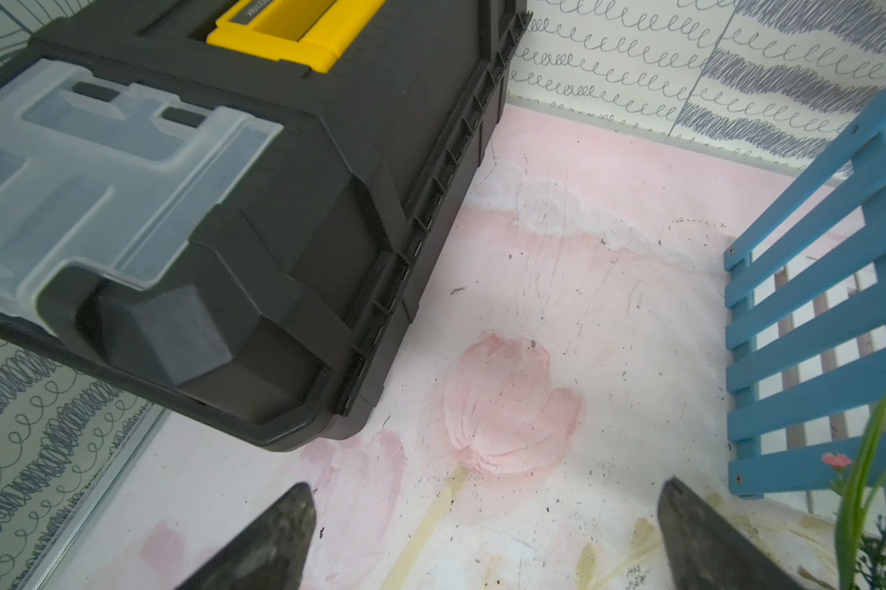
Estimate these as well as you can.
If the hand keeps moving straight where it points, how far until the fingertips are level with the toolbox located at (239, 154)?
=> 89 mm along the approach axis.
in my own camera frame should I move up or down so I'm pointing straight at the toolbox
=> Up, as the camera sees it.
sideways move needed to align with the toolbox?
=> 100 mm to the left or so.
